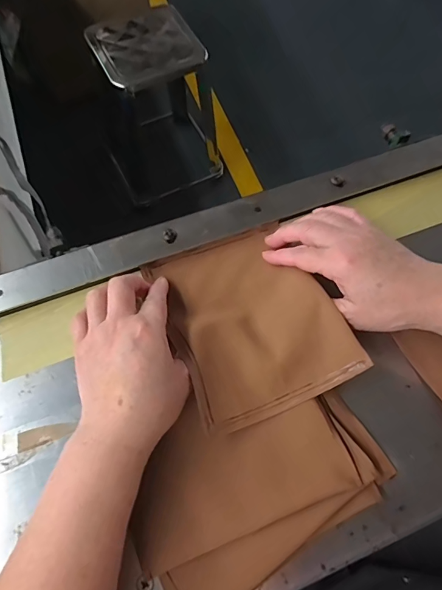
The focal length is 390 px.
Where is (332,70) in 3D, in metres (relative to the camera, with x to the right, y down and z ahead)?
(0.603, -1.219, 2.174)

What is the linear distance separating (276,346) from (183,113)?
57.94 inches

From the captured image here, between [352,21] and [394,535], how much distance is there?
2.397 metres

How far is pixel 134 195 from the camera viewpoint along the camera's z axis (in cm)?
143.3

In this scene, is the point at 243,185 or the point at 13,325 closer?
the point at 13,325

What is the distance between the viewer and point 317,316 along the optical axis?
326 millimetres

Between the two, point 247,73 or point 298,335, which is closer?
point 298,335

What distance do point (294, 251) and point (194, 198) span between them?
118.4 centimetres

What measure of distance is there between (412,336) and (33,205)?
0.721 meters

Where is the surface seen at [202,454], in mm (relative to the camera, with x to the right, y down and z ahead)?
(-14, 119, 289)

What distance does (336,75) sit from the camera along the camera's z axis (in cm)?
217.3

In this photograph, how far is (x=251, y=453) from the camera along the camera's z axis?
0.974ft

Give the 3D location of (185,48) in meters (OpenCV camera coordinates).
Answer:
(-0.098, -0.683, 1.110)

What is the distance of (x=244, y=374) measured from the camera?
0.322 m

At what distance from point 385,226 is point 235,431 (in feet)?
0.837

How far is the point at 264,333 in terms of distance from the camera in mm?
337

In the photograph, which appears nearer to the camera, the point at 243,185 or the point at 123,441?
the point at 123,441

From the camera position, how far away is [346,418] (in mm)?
317

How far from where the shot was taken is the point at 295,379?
1.030 ft

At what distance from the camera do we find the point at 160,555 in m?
0.268

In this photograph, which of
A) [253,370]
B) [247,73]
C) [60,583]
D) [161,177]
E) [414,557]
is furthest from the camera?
[247,73]

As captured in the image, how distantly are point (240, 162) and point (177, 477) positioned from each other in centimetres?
144.6

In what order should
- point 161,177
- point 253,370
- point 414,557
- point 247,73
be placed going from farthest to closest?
point 247,73 > point 161,177 > point 414,557 > point 253,370
